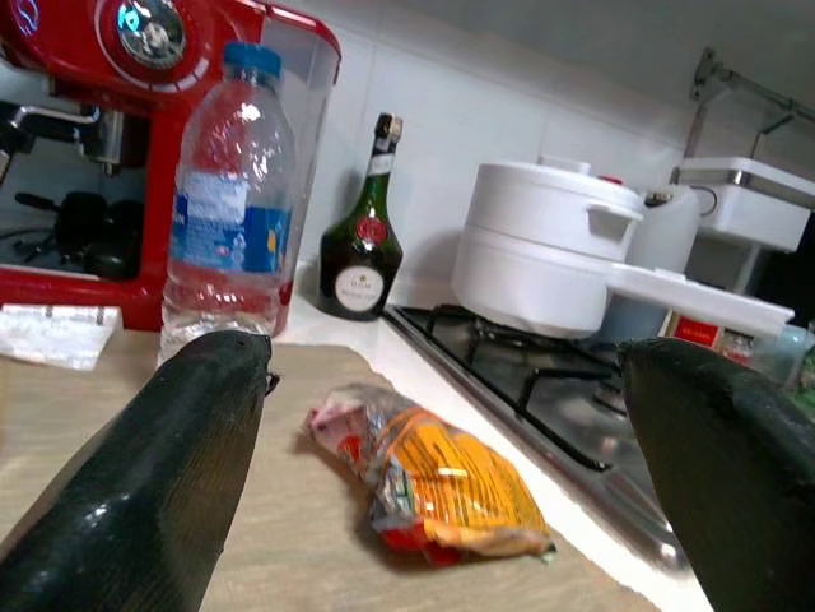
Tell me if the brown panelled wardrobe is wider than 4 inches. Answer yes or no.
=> no brown panelled wardrobe visible
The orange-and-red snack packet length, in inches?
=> 5.7 inches
